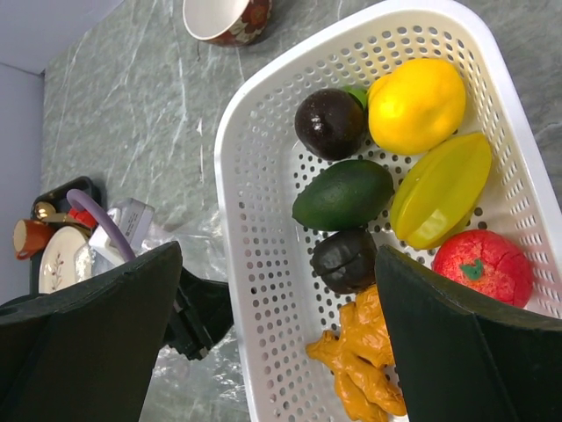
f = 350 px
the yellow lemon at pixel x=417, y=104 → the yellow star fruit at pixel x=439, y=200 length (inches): 2.8
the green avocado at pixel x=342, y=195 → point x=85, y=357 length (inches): 9.0
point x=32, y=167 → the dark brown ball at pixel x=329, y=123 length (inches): 30.6
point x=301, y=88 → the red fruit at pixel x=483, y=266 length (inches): 8.4
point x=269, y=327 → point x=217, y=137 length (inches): 7.3
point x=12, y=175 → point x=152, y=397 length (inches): 23.0
